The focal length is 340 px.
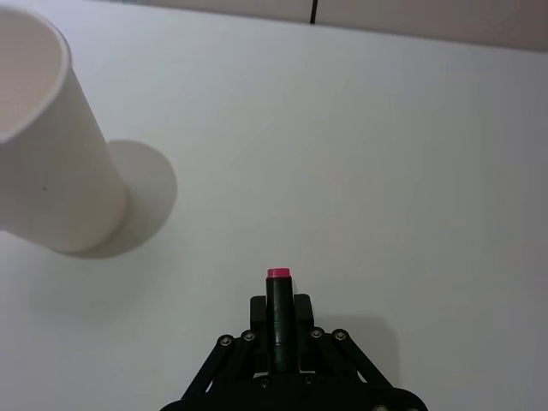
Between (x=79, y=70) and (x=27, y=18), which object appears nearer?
(x=27, y=18)

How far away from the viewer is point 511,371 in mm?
211

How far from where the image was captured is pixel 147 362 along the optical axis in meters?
0.203

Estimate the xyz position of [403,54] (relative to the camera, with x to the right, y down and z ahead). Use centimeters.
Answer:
(12.4, -14.3, 31.6)

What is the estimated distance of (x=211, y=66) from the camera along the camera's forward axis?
0.297 meters

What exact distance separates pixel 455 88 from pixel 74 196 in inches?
12.42

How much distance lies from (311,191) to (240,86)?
113mm

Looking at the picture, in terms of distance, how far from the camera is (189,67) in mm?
296

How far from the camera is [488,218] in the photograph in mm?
254

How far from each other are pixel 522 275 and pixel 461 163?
94 mm

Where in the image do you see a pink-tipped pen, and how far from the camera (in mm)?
(279, 295), 158 mm

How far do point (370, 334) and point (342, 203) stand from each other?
9.3 cm

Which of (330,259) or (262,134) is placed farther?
(262,134)

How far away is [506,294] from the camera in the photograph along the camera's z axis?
0.231 meters

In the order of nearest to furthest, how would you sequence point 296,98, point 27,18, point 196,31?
1. point 27,18
2. point 296,98
3. point 196,31

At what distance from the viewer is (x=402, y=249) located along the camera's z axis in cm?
24.1

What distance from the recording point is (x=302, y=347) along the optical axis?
0.142 metres

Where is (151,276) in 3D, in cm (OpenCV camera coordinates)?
(-8.0, 4.7, 22.4)
